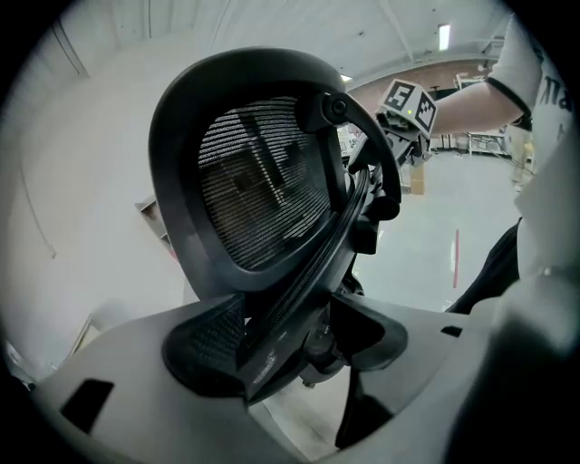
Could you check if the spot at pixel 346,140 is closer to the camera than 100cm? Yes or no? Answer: No
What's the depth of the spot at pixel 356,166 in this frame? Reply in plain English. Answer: The spot at pixel 356,166 has a depth from the camera of 27cm.
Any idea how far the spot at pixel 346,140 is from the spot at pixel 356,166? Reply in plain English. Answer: Going straight from the spot at pixel 346,140 to the spot at pixel 356,166 covers 282cm.
